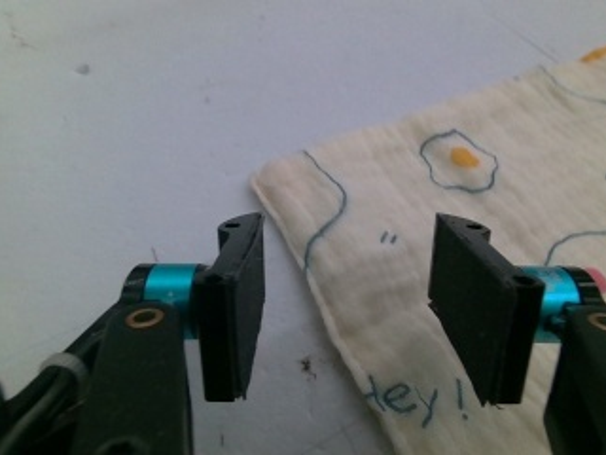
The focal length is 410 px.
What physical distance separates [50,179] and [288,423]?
0.379 ft

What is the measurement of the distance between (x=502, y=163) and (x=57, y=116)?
6.77 inches

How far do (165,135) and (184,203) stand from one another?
0.112ft

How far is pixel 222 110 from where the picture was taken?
16.5 centimetres

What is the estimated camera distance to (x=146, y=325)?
0.216ft

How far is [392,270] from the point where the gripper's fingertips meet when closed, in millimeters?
22

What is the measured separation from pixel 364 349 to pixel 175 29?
170mm

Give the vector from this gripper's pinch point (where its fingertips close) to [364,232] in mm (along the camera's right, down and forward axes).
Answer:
(9, -6, 20)

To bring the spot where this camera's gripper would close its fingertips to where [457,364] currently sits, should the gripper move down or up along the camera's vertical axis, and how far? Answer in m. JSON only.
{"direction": "down", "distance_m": 0.030}

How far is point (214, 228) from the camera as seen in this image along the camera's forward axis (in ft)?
0.440

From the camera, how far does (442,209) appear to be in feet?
0.457

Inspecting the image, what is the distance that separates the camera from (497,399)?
0.072 m

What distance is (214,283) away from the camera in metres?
0.071

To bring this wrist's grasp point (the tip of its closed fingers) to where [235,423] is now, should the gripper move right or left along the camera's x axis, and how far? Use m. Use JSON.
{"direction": "left", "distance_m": 0.028}

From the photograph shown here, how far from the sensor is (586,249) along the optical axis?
13.1 centimetres

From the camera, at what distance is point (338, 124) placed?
6.33 inches

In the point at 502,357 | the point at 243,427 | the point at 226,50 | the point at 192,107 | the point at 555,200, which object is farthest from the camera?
the point at 226,50

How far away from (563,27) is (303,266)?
0.609ft

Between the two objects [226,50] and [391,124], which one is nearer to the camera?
[391,124]

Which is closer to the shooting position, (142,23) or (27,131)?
(27,131)

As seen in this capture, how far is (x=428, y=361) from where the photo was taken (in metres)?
0.112

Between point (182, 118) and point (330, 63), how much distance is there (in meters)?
0.070

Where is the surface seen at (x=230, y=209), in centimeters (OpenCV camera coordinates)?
(-2.4, -0.6, 13.8)

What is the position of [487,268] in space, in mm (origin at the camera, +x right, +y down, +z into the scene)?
(34, 8, 76)

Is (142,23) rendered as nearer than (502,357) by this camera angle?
No

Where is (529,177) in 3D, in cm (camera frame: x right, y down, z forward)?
(8.2, -1.8, 14.8)

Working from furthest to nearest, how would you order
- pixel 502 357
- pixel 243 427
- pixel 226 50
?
pixel 226 50 > pixel 243 427 > pixel 502 357
